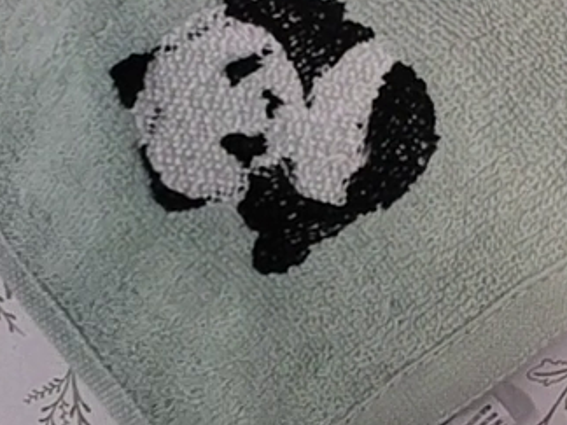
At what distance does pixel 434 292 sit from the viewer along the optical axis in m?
0.115

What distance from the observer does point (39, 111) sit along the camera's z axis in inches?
4.93

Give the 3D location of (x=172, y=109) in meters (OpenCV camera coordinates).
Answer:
(-0.023, -0.021, 0.120)

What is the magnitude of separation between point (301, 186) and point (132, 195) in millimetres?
36

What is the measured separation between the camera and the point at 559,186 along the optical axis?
0.109 meters

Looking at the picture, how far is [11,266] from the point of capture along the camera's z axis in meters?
0.129

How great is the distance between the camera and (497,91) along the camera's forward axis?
0.110 m

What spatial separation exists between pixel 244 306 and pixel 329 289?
18mm

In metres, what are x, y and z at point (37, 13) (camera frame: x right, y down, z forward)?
(-0.056, -0.046, 0.124)

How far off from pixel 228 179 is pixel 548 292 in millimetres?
69

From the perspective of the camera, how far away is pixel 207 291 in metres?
0.123

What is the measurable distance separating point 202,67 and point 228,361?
0.061 meters

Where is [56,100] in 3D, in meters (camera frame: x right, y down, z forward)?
(-0.050, -0.025, 0.124)

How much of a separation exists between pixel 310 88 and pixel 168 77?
0.096ft

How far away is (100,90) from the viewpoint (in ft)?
0.402

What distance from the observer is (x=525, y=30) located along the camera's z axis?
0.356 feet

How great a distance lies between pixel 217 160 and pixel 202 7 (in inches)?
1.26

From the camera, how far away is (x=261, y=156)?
118 mm
